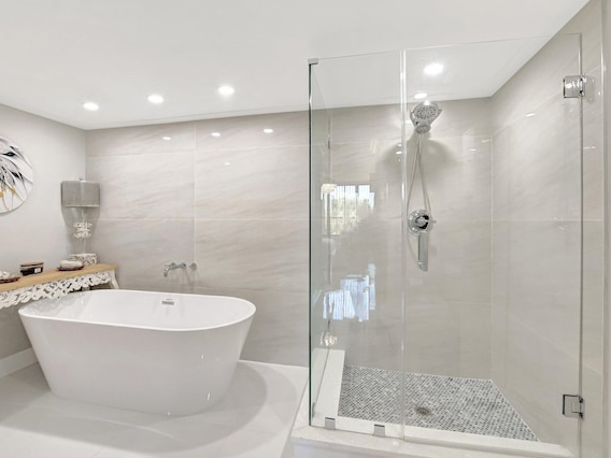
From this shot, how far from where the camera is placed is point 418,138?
1885 mm

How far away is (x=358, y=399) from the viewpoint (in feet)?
5.87

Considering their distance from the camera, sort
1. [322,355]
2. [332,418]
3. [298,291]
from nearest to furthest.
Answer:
[332,418] → [322,355] → [298,291]

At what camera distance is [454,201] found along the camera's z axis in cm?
197

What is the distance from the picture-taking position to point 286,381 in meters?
2.47

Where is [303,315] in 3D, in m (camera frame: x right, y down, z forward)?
(-0.02, 0.79, 2.71)

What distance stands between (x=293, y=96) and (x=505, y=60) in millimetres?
1399

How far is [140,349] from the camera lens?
72.9 inches

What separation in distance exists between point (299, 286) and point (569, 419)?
6.05 ft

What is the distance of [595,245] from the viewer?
142 cm

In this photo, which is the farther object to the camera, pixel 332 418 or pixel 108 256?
pixel 108 256

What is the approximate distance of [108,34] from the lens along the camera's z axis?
5.08 ft

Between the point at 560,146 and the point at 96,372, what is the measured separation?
312 centimetres

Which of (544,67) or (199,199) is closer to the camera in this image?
(544,67)

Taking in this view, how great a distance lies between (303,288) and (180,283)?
127 cm

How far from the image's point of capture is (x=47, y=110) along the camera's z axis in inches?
101

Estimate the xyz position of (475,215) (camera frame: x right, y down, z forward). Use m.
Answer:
(1.11, -0.09, 1.99)

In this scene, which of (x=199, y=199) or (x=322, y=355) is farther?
(x=199, y=199)

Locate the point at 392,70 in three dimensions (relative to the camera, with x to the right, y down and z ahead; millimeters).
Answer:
(499, -925, 1751)

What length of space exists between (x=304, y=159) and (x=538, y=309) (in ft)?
6.41

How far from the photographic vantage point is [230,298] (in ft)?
8.54

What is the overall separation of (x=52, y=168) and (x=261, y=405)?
9.77ft

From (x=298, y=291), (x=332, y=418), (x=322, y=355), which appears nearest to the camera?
(x=332, y=418)
